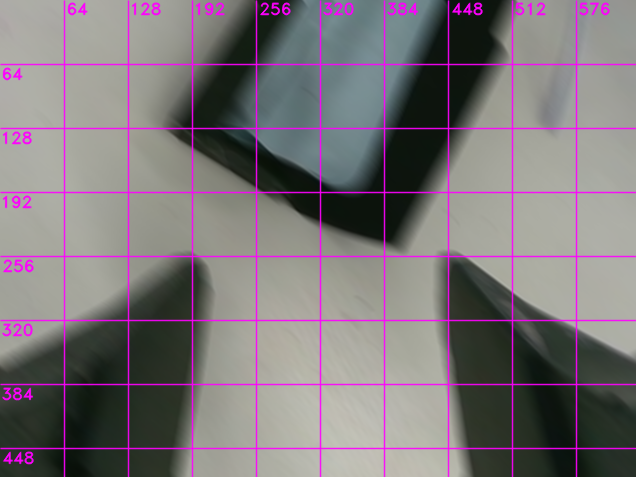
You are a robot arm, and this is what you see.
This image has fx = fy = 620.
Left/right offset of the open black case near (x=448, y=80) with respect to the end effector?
58mm right
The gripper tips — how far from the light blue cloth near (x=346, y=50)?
162mm
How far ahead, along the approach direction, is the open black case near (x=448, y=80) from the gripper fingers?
139mm
